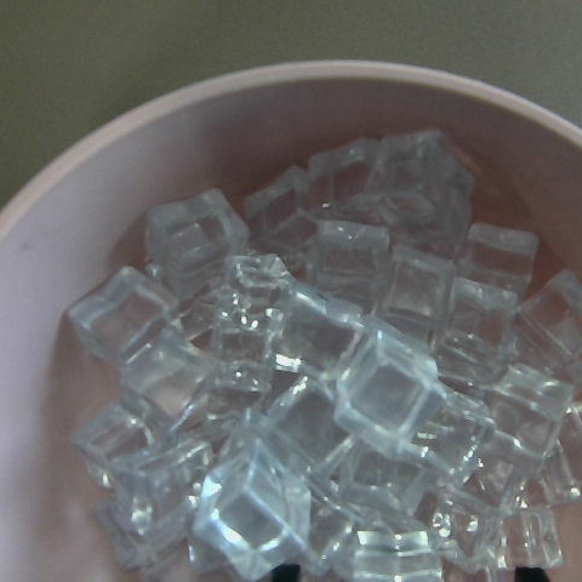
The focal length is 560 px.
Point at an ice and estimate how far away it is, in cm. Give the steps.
Position in the image: (124, 314)
Edges: (85, 346), (156, 283)
Span in the image = √((156 − 85)² + (346 − 283)²) = 95 px
Real span ≈ 2.8 cm
Depth = focal length × real span ÷ span in the image = 560 × 2.8 ÷ 95 = 16.5 cm
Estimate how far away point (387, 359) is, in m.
0.140
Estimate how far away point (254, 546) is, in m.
0.141
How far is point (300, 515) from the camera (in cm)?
14.9
